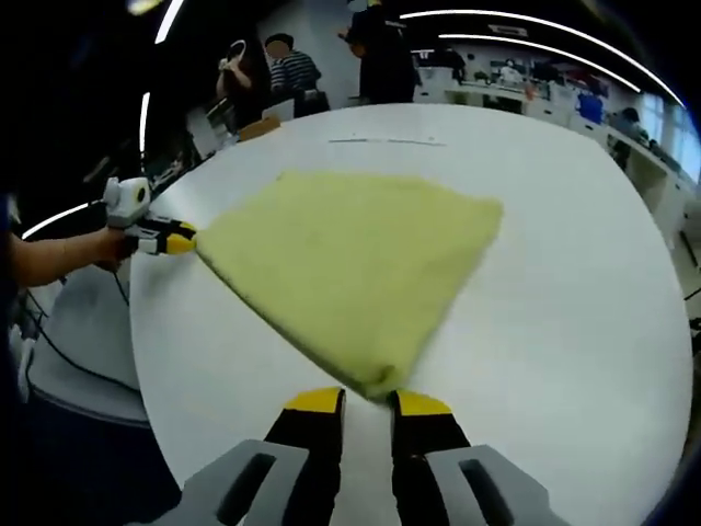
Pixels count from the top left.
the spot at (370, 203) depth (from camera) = 239 mm
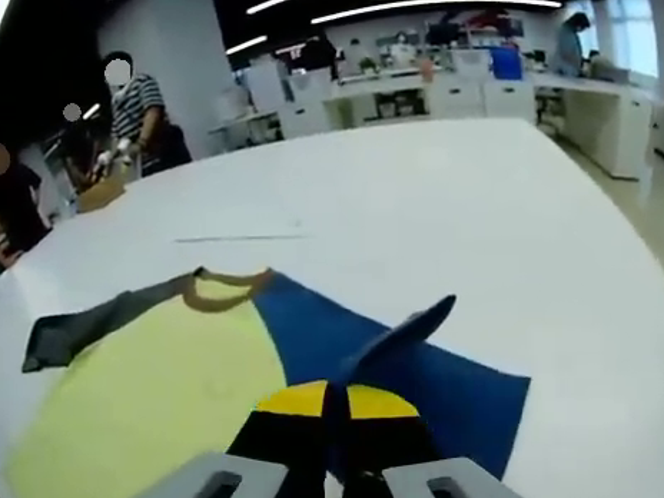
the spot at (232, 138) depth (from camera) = 2839 mm
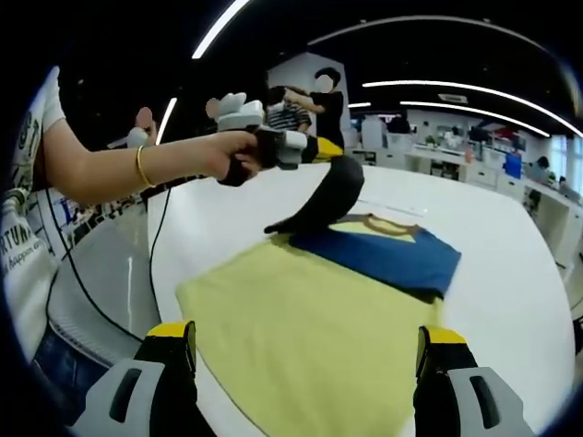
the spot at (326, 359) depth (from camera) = 157 mm
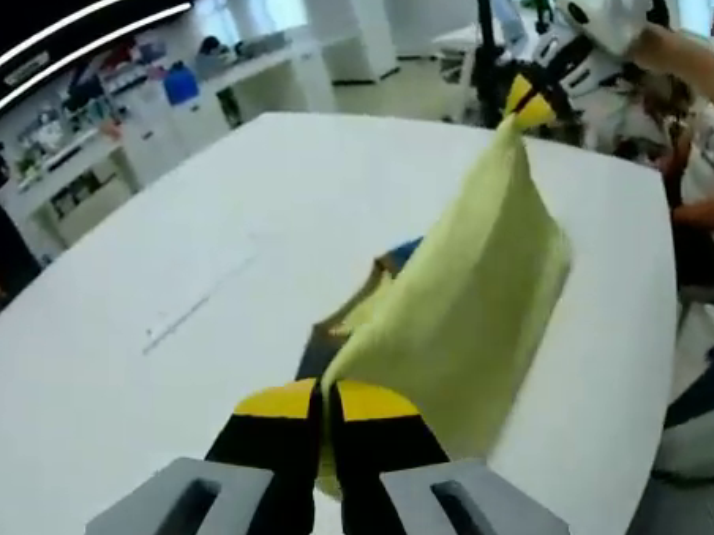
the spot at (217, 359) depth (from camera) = 363 mm
